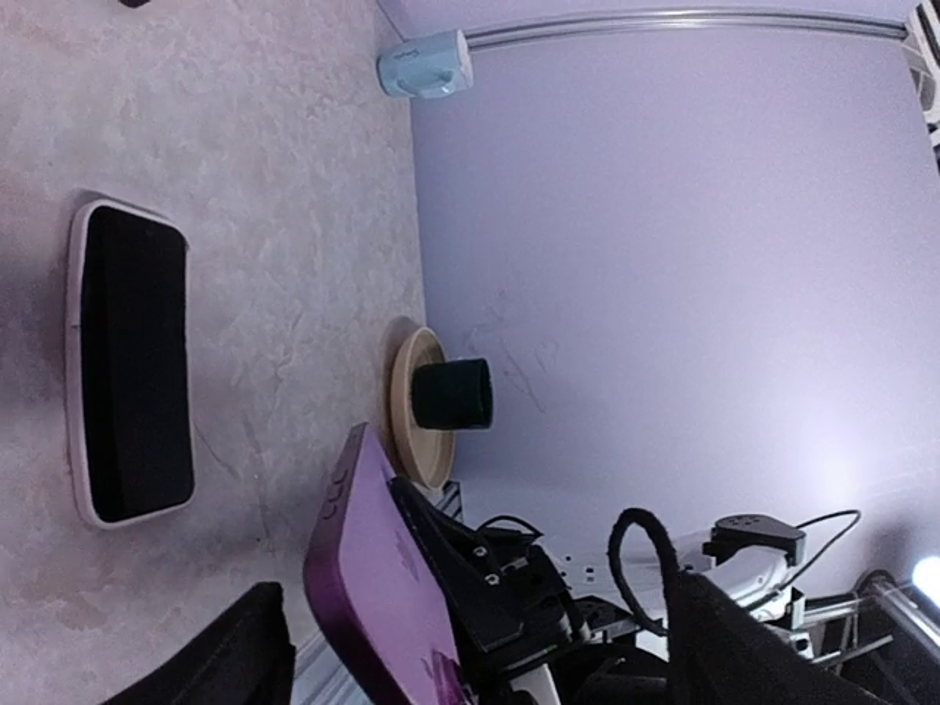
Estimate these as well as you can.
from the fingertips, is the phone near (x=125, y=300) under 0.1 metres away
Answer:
No
